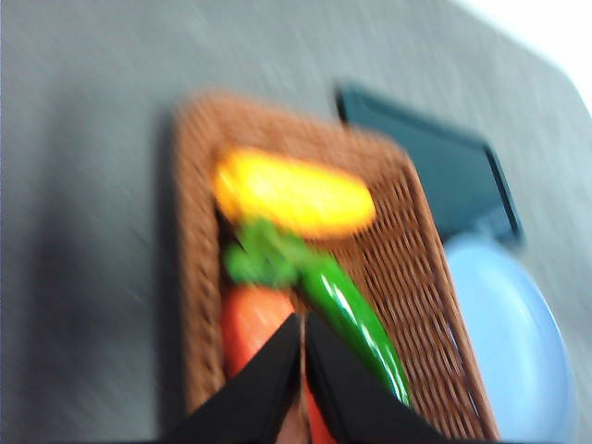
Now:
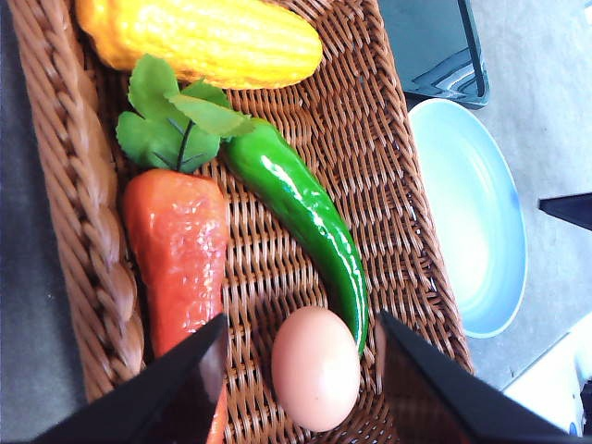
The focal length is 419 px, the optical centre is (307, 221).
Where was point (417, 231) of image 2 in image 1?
[459, 359]
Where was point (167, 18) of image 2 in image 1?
[272, 194]
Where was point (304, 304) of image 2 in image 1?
hidden
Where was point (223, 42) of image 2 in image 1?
[305, 207]
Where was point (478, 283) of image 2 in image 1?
[529, 422]
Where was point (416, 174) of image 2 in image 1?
[454, 307]
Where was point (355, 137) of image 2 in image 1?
[402, 275]
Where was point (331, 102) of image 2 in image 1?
[382, 246]
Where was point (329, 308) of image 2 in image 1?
hidden
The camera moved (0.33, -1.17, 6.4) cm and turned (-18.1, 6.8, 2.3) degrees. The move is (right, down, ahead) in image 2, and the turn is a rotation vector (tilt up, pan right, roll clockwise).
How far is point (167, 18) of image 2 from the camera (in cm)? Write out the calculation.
Match in image 1: (272, 194)
Lens distortion: small
Corrected for the turn = (272, 194) rotated by (18.1, -6.8, -2.3) degrees = (212, 54)
Parallax in x = 212 - 167 = 45 px
Pixels from centre = 212 - 307 = -95 px
Depth = (focal length * move right - pixels from centre * move ahead) / parallax = (419 * 0.33 - (-95) * 6.4) / 45 = (138.27 - (-608)) / 45 = 746.27 / 45 = 16.6 cm
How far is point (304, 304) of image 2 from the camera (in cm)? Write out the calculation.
Match in image 1: hidden, so can't triangulate
Depth ~ 24.7 cm
